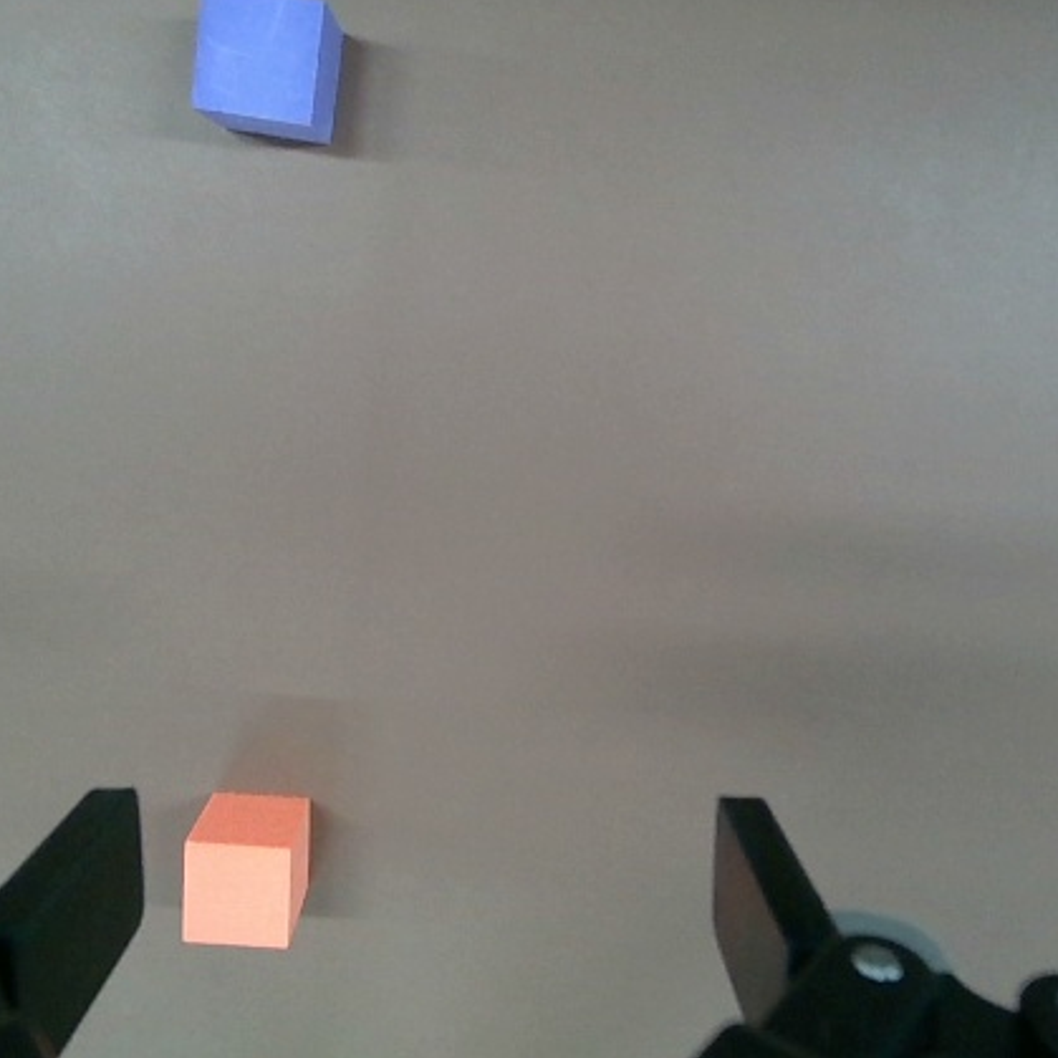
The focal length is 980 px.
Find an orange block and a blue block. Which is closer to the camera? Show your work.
Orange block: at (246, 882), depth ~ 54.6 cm
Blue block: at (268, 44), depth ~ 47.1 cm
Compare the depths: 47.1 < 54.6
Closer: blue block
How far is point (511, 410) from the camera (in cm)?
56.2
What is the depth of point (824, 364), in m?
0.560
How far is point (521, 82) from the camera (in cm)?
53.2
